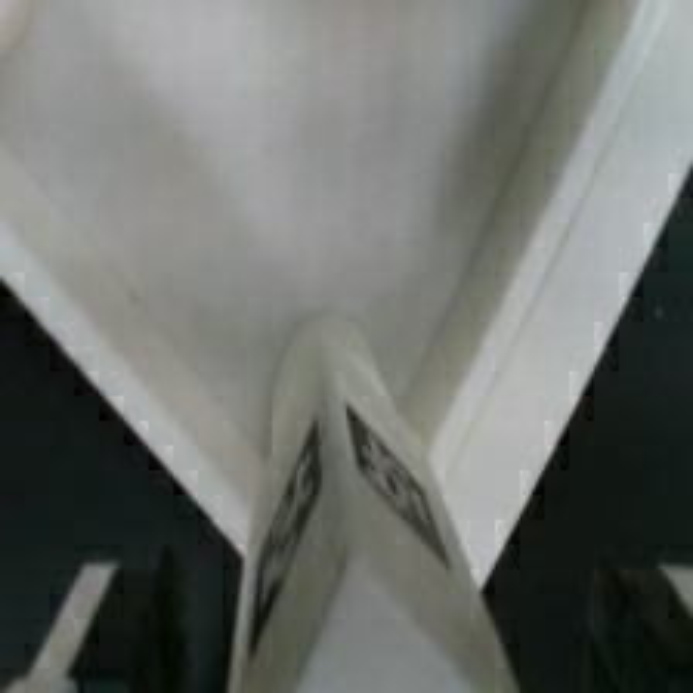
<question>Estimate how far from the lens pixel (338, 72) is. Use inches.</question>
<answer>Roughly 5.5 in</answer>
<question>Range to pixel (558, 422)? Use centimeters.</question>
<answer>Roughly 13.2 cm</answer>
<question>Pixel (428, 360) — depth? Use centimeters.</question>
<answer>Roughly 15.1 cm</answer>
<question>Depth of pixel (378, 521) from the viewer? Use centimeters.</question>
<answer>Roughly 7.1 cm</answer>
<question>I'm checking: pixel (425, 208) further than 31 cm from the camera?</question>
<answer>Nope</answer>
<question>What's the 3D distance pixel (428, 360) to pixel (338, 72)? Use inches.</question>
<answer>Roughly 2.2 in</answer>
